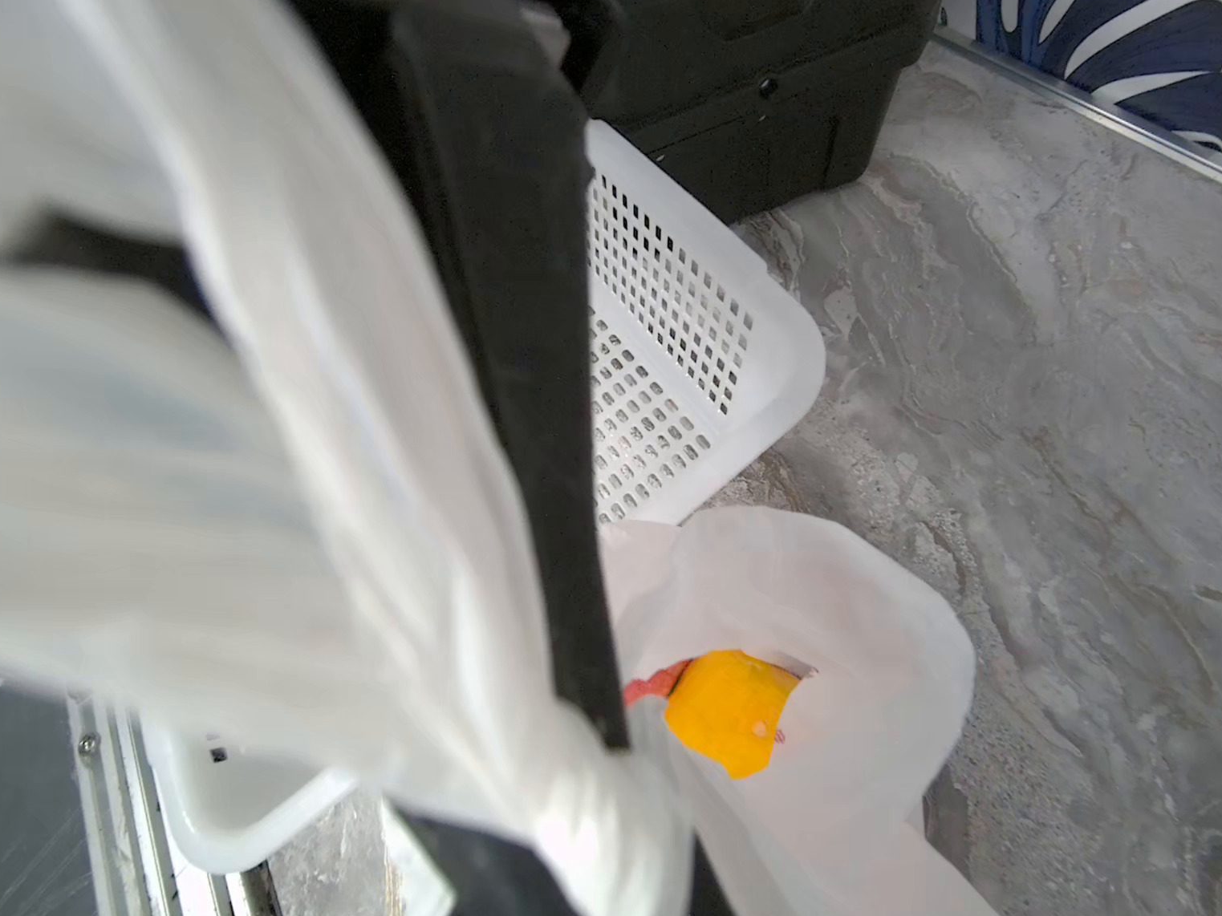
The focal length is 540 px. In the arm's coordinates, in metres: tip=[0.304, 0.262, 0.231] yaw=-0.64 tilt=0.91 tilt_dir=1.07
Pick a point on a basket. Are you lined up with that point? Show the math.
Basket: pixel (706, 346)
Going straight down, the gripper lands at: (666, 738)
Gap right in the image ≈ 0.034 m
Gap up in the image ≈ 0.191 m
Image right, in the arm's axes = (cos(yaw), sin(yaw)) = (cos(-0.64), sin(-0.64)) = (0.802, -0.597)
Image up, in the arm's axes = (-sin(yaw), cos(yaw)) = (0.597, 0.802)
Move = gap right × image right + gap up × image up = 0.034 × (0.802, -0.597) + 0.191 × (0.597, 0.802) = (0.141, 0.133) m
Target = tip + move = (0.304, 0.262) + (0.141, 0.133) = (0.445, 0.395) m
Distance to move = √(0.141² + 0.133²) = 0.194 m
Lined up (within 0.02 m)? 0.194 ≥ 0.02, so no
